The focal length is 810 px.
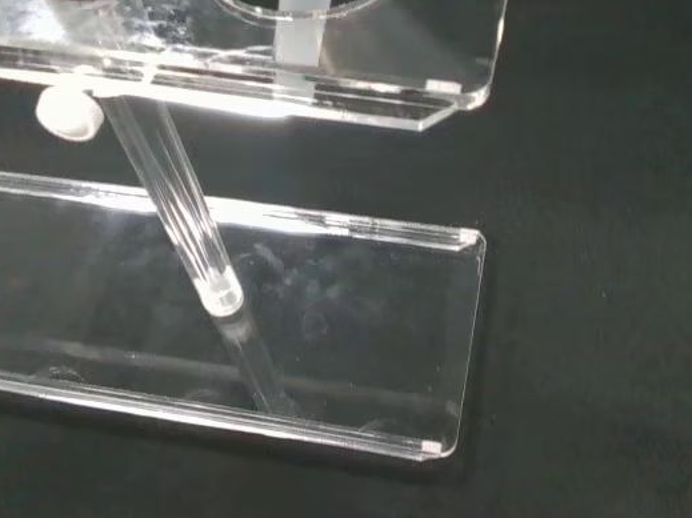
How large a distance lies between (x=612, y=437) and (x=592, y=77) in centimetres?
17.5

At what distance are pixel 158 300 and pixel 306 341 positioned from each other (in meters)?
0.06

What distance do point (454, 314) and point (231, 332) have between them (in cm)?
8.8

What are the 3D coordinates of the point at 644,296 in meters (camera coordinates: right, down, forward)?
(0.117, 0.015, 0.319)

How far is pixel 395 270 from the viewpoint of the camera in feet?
1.09

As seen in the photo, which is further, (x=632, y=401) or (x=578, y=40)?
(x=578, y=40)

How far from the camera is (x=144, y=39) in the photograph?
160mm

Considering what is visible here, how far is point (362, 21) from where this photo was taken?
0.16 m

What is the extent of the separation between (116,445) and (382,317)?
10.9cm

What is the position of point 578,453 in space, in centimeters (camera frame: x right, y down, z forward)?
(8.2, 6.9, 28.9)

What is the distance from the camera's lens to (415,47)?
152 mm

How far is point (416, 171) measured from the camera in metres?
0.36

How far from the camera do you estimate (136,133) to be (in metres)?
0.23

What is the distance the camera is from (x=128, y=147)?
0.769ft

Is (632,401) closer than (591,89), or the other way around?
(632,401)

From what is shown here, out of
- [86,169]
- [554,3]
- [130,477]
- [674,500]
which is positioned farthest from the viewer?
[554,3]

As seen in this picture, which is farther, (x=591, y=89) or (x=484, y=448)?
(x=591, y=89)

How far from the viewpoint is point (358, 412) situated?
30.2 centimetres

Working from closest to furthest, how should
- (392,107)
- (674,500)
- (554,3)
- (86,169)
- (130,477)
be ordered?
(392,107) → (674,500) → (130,477) → (86,169) → (554,3)

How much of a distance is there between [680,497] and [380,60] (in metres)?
0.20

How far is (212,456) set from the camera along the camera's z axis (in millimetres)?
300

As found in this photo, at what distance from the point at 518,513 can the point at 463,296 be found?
8.5cm

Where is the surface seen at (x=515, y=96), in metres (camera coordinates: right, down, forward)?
(0.079, -0.076, 0.378)
